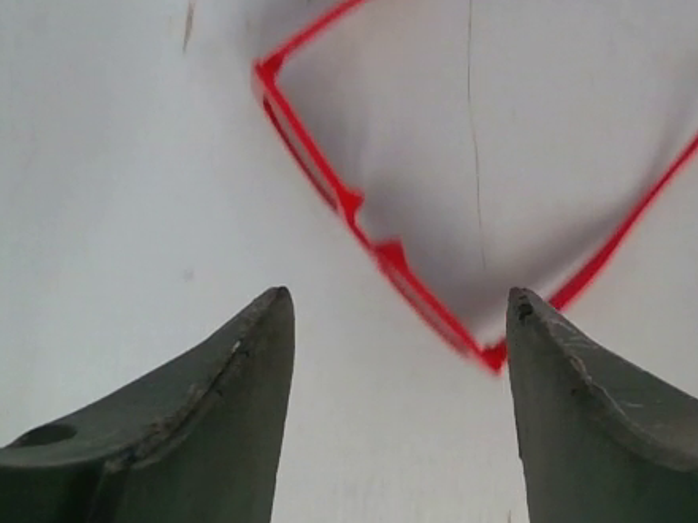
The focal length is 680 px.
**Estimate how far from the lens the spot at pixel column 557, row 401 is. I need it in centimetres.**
Roughly 10 cm.

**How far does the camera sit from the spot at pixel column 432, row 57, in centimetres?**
I'd say 27 cm.

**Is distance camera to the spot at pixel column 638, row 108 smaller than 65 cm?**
Yes.

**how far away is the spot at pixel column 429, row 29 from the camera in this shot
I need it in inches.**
11 in, roughly.

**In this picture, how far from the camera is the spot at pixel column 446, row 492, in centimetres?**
That's 30 cm.

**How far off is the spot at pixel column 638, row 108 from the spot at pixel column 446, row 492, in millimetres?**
Looks like 184 mm.

